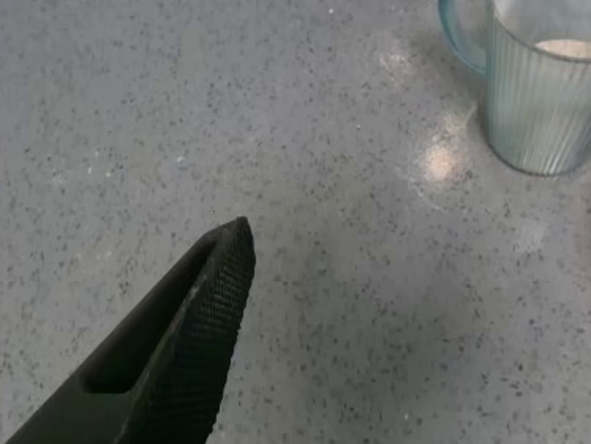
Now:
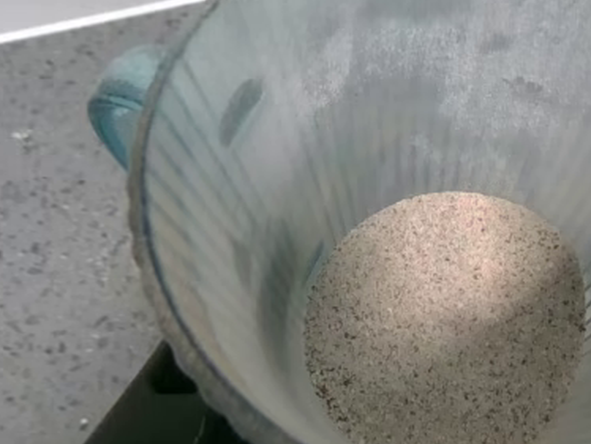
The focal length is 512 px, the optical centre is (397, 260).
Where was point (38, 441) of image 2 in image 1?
[338, 132]
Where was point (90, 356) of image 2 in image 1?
[360, 100]
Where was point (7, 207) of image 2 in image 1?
[313, 28]
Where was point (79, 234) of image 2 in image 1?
[351, 44]
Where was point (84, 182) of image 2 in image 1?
[352, 18]
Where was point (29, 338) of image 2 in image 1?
[330, 89]
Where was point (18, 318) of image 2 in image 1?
[324, 80]
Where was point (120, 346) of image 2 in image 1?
[374, 97]
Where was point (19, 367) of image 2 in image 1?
[326, 101]
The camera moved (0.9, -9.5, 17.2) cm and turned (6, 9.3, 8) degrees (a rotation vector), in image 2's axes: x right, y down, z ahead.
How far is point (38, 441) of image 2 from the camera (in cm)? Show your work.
Match in image 1: (338, 132)
Lens distortion: small
With the camera's turn undone = (338, 132) rotated by (-6, -9.3, -8) degrees = (240, 200)
Parallax in y = 200 - 441 = -241 px
Pixels from centre = 200 - 260 = -60 px
Depth = (focal length * move down - pixels from centre * move ahead) / parallax = (512 * (-9.5) - (-60) * 17.2) / (-241) = (-4864 - (-1032)) / (-241) = -3832 / (-241) = 15.9 cm
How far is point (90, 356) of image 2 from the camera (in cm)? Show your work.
Match in image 1: (360, 100)
Lens distortion: small
With the camera's turn undone = (360, 100) rotated by (-6, -9.3, -8) degrees = (259, 166)
Parallax in y = 166 - 356 = -190 px
Pixels from centre = 166 - 260 = -94 px
Depth = (focal length * move down - pixels from centre * move ahead) / parallax = (512 * (-9.5) - (-94) * 17.2) / (-190) = (-4864 - (-1616.8)) / (-190) = -3247.2 / (-190) = 17.1 cm
